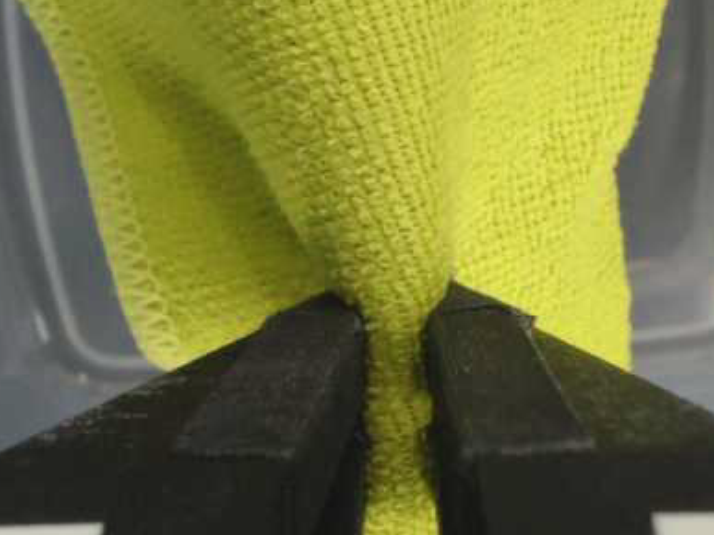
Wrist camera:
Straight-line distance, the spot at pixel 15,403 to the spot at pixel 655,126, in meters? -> Approx. 0.162 m.
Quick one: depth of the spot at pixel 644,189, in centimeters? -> Approx. 27.6 cm.
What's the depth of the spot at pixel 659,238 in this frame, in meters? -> Approx. 0.278 m.
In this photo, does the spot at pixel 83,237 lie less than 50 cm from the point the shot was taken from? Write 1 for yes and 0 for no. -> 1
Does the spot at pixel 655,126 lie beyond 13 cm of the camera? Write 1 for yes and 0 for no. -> 1
